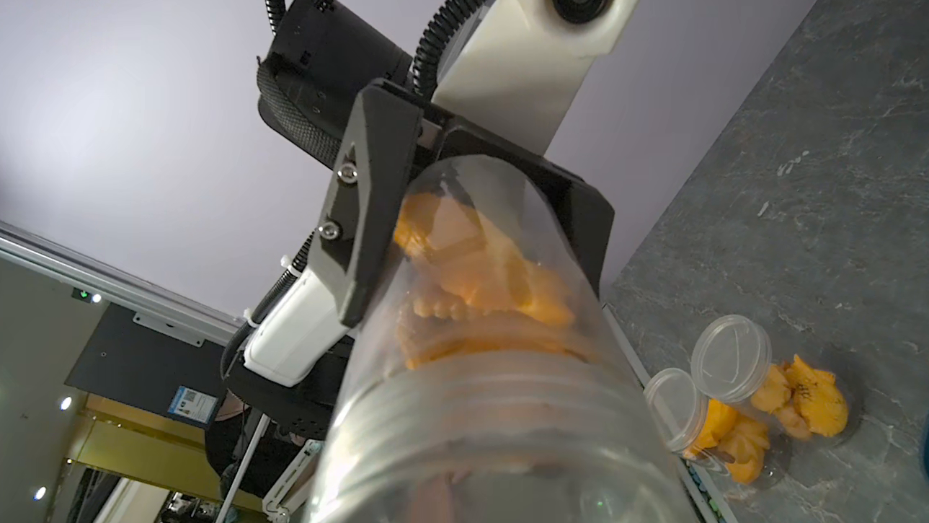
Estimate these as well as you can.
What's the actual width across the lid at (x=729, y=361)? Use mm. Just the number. 55
